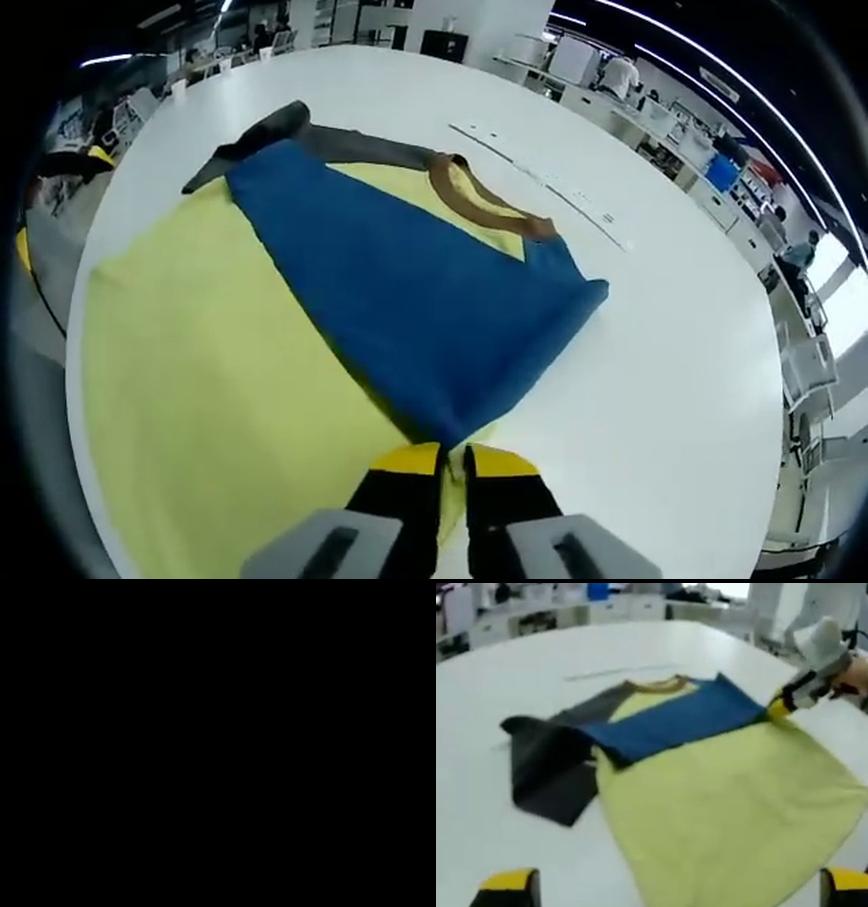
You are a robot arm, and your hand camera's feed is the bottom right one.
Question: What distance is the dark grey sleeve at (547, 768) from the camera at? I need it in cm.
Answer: around 27.1 cm

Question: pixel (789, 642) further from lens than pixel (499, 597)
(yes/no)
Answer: no

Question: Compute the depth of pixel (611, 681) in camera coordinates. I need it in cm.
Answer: around 49.5 cm

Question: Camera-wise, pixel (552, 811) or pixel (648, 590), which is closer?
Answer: pixel (552, 811)

